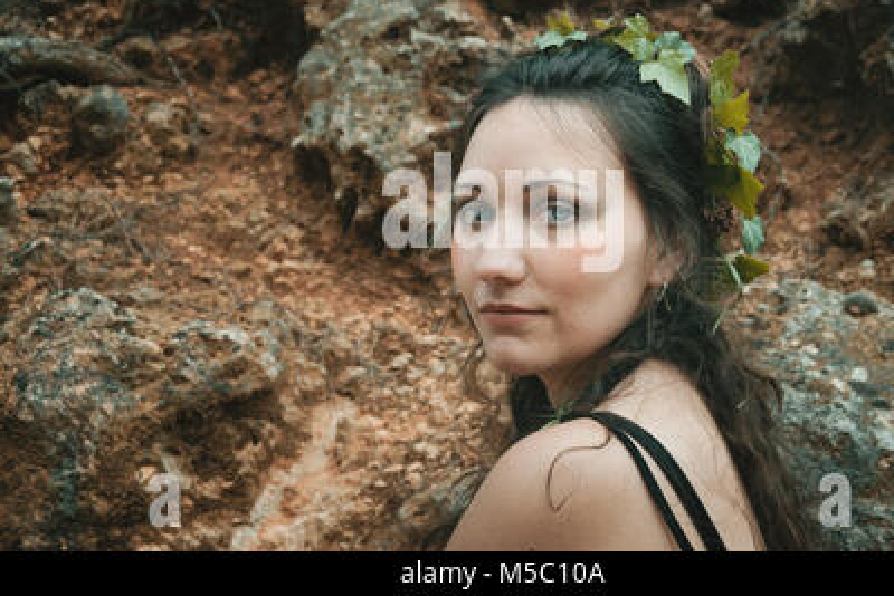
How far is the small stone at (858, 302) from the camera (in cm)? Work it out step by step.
Edge pixels: (842, 304), (879, 304)
Real span: about 11.6 cm
Span in pixels = 879 - 842 = 37 px
Focal length: about 750 px
Distance from the camera = focal length * real span / span in pixels = 750 * 11.6 / 37 = 235.1 cm
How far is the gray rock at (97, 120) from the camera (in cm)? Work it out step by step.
Edge pixels: (101, 85), (101, 156)
Real span: about 29.7 cm
Span in pixels = 156 - 85 = 71 px
Distance from the camera = focal length * real span / span in pixels = 750 * 29.7 / 71 = 313.7 cm
